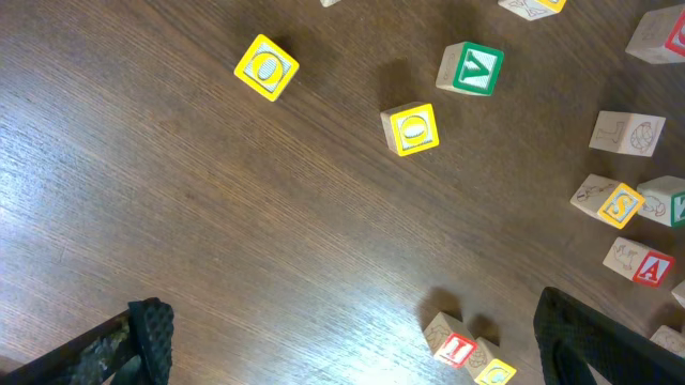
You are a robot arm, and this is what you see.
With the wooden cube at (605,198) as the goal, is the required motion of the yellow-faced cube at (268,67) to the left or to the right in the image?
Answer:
right
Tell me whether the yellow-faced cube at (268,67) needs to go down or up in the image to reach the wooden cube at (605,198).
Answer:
down
